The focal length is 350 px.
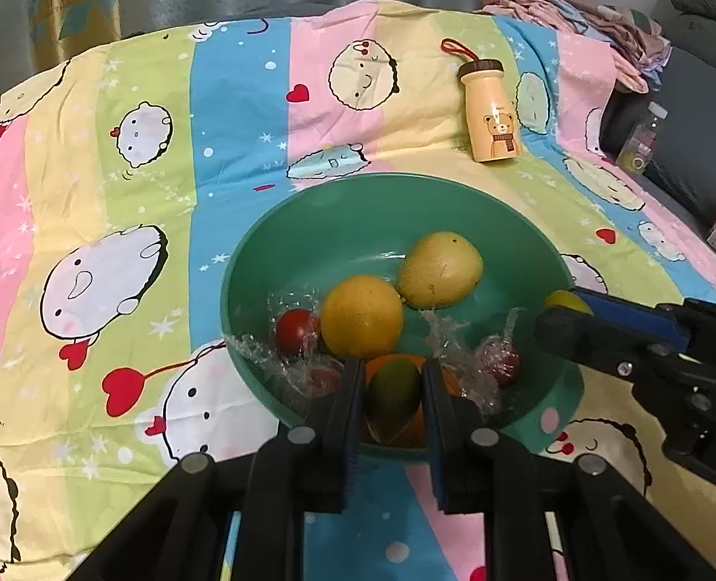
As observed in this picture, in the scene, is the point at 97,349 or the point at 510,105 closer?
the point at 97,349

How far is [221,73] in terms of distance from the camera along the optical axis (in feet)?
1.093

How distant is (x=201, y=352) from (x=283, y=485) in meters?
0.202

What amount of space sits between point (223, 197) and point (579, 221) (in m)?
0.421

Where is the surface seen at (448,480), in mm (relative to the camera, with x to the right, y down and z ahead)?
(19, 43, 69)

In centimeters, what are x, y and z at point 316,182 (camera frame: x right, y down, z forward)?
(-4.9, -12.4, 39.2)

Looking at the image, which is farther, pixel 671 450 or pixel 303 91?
pixel 303 91

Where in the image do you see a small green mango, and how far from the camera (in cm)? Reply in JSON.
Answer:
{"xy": [393, 394], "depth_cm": 11.1}

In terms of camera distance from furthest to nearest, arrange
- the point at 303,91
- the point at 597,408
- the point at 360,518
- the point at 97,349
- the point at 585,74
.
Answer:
1. the point at 585,74
2. the point at 303,91
3. the point at 97,349
4. the point at 597,408
5. the point at 360,518

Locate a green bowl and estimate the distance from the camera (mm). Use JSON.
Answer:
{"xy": [362, 216], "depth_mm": 269}

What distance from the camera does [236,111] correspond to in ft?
1.174

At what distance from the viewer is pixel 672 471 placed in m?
0.151

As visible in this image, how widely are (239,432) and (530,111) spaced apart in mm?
588

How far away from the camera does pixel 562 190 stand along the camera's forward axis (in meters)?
0.400

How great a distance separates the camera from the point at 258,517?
0.055 metres

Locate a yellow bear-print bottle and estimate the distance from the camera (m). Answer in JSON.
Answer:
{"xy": [488, 115], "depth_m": 0.385}

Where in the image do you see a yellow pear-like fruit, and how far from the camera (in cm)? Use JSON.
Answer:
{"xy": [441, 270], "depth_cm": 23.7}

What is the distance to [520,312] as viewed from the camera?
21.7 centimetres

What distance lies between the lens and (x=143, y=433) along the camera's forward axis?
19.5cm

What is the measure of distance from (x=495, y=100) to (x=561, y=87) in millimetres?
227

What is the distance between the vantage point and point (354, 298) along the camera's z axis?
0.703 feet
